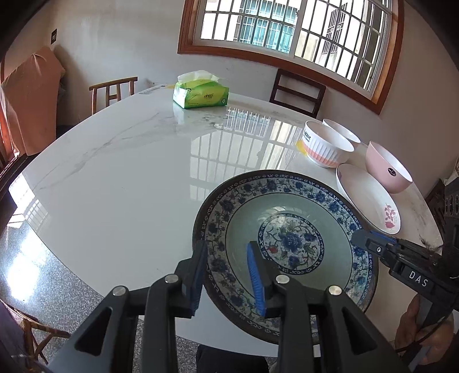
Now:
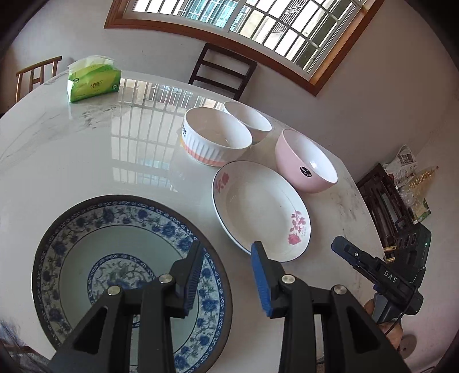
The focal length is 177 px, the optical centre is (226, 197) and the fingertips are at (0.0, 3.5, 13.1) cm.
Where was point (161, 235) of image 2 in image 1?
[315, 201]
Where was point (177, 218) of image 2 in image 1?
[325, 188]
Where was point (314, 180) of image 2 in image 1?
[398, 179]
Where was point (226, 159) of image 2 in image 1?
[339, 161]
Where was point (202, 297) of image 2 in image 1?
[353, 245]
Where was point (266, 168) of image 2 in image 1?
[363, 171]
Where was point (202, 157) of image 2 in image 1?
[323, 157]
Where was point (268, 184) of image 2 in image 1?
[366, 183]
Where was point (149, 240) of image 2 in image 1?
[306, 204]
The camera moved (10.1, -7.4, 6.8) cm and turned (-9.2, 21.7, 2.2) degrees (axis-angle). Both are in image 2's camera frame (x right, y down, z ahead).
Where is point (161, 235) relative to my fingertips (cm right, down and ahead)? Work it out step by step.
In image 1: (315, 201)
Lens distortion: too large to triangulate
Estimated depth: about 18.1 cm
Right of the camera: about -7.2 cm
Down from the camera: about 4.3 cm
From the fingertips = (right, down, depth) - fingertips = (-7.2, 4.3, 18.1) - (0.0, 3.5, 13.1) = (-7.2, 0.8, 5.0) cm
Between the fingers? no
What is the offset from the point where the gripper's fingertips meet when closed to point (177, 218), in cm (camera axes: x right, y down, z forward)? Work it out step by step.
In image 1: (325, 188)
Lens distortion: too large to triangulate
Estimated depth: about 18.8 cm
Right of the camera: about -5.4 cm
Down from the camera: about 2.3 cm
From the fingertips = (right, down, depth) - fingertips = (-5.4, 2.3, 18.8) - (0.0, 3.5, 13.1) = (-5.4, -1.2, 5.7) cm
Between the fingers? no
